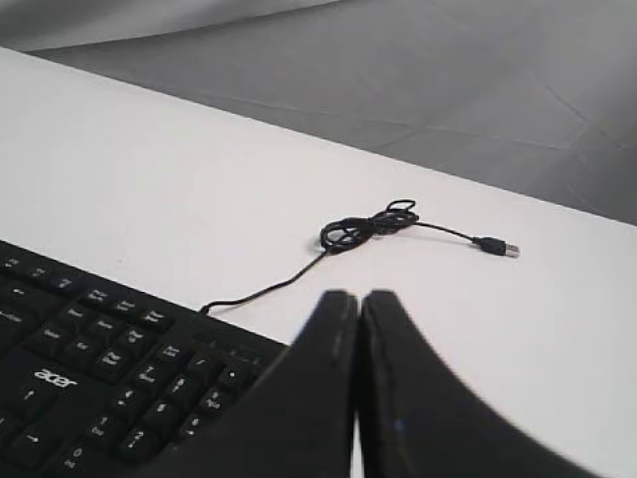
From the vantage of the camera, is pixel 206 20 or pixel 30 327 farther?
pixel 206 20

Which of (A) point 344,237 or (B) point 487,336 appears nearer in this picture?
(B) point 487,336

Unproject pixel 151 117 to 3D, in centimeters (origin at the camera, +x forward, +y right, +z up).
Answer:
(69.7, -17.5, 12.9)

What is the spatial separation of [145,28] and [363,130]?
402 mm

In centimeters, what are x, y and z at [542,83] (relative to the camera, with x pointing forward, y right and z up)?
(92.5, 32.3, 22.3)

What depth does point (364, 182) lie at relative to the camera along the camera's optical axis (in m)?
0.640

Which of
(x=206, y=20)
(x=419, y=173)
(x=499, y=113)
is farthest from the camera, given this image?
(x=206, y=20)

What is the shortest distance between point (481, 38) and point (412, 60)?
0.352 ft

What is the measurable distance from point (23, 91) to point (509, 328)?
545mm

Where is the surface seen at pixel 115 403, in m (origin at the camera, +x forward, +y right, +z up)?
(0.342, -0.100, -0.081)

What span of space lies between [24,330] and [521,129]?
0.779 metres

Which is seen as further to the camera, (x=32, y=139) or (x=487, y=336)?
(x=32, y=139)

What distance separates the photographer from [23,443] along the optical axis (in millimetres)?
319

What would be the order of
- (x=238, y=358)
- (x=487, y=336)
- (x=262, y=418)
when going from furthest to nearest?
1. (x=487, y=336)
2. (x=238, y=358)
3. (x=262, y=418)

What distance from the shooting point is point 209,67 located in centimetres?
110.5

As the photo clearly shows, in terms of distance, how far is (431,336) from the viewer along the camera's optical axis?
1.488ft

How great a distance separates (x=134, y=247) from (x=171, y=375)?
0.516ft

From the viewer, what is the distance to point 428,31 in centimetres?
95.1

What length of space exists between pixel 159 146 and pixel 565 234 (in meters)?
0.393

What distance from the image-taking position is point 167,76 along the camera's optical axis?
1142 mm

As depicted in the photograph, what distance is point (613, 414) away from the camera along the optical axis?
1.367 feet

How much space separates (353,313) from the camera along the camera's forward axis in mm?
105

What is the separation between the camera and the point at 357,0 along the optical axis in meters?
0.965
